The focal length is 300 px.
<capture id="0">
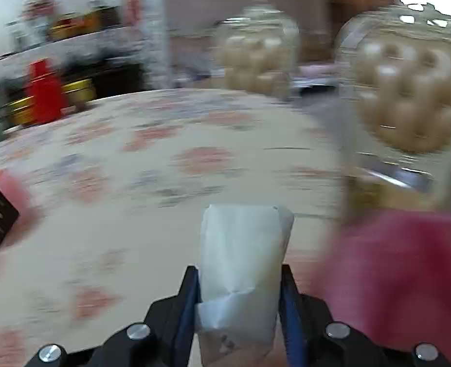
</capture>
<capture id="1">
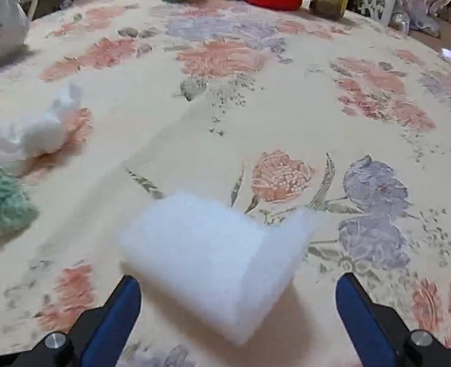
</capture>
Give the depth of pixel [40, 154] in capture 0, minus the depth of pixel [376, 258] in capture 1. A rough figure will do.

45 cm.

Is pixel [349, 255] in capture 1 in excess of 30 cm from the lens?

Nope.

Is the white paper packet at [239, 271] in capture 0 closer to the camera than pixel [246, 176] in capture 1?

Yep.

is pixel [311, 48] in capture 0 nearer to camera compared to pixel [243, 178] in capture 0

Nope.

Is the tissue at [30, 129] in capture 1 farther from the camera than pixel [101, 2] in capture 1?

Nope.

